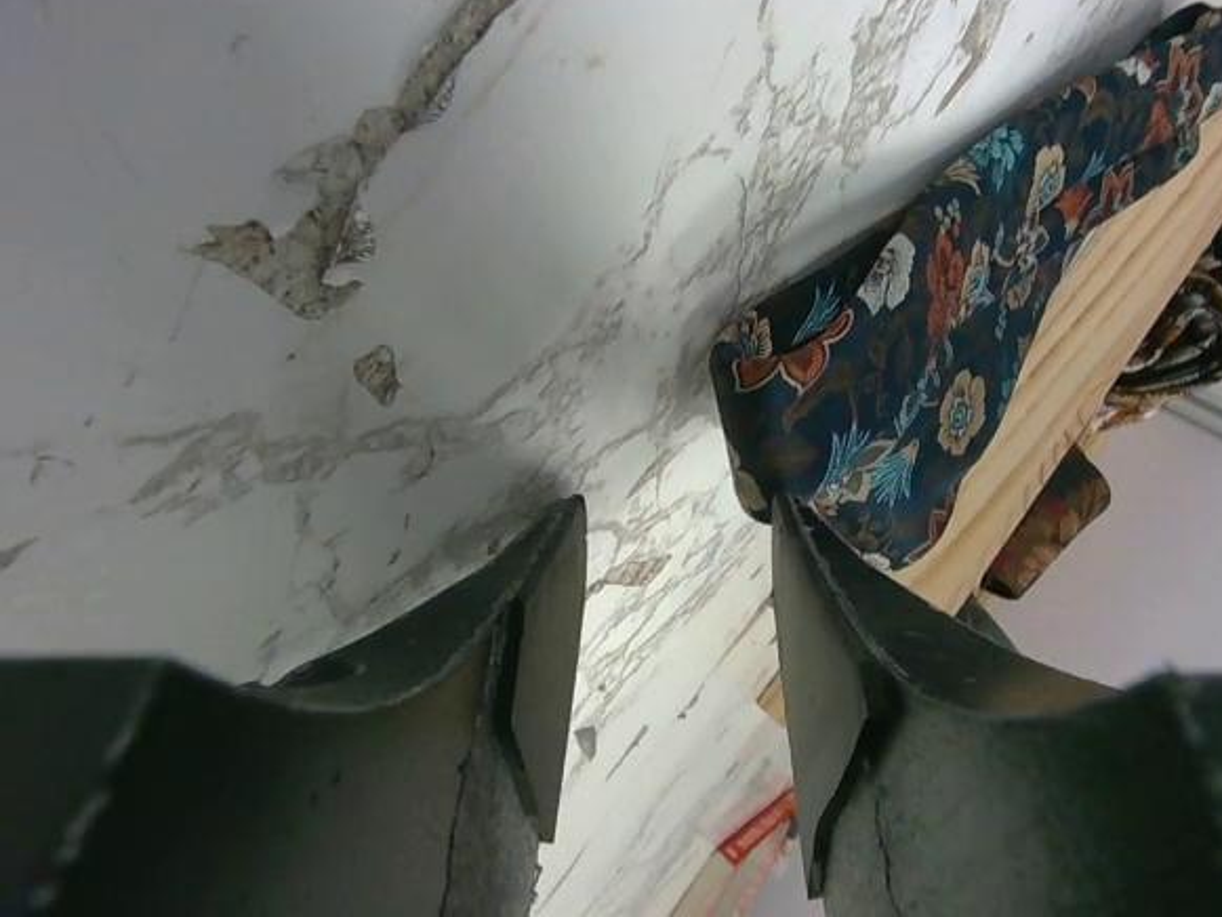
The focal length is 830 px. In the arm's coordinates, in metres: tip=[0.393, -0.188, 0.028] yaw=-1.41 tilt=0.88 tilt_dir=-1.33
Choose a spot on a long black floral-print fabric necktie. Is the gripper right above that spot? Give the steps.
Long black floral-print fabric necktie: pixel (867, 379)
Spot straight below the gripper: (607, 472)
Gap right in the image ~ 0.042 m
Gap up in the image ~ 0.010 m
Image right, in the arm's axes = (cos(yaw), sin(yaw)) = (cos(-1.41), sin(-1.41)) = (0.160, -0.987)
Image up, in the arm's axes = (-sin(yaw), cos(yaw)) = (0.987, 0.160)
Move = gap right * image right + gap up * image up = 0.042 * (0.160, -0.987) + 0.010 * (0.987, 0.160) = (0.017, -0.040) m
Target = tip + move = (0.393, -0.188) + (0.017, -0.040) = (0.410, -0.228) m
Distance to move = sqrt(0.017**2 + (-0.040)**2) = 0.043 m
Lined up (within 0.02 m)? 0.043 >= 0.02, so no
